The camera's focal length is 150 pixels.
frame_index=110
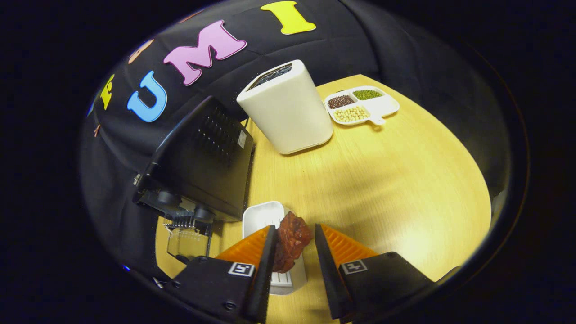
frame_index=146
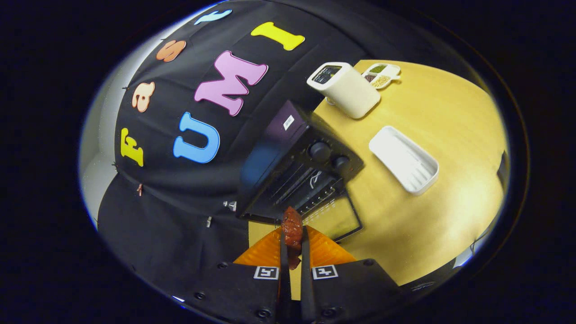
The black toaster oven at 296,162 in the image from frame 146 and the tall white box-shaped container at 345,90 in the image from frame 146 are 9.7 inches apart.
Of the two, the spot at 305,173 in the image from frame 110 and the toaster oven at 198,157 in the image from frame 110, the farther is the spot at 305,173 in the image from frame 110.
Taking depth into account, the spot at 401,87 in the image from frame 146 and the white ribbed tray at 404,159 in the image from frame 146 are 11.4 inches apart.
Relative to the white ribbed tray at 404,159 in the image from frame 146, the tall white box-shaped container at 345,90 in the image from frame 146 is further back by 2.9 inches.
